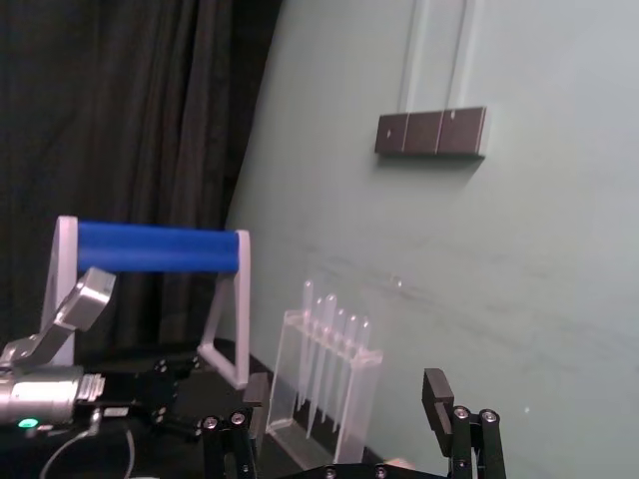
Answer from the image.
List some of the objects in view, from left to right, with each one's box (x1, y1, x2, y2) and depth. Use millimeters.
- black curtain: [0, 0, 239, 353], 1086 mm
- brown wall switch: [374, 113, 408, 154], 892 mm
- brown wall switch: [403, 112, 443, 156], 825 mm
- brown wall switch: [437, 107, 488, 158], 750 mm

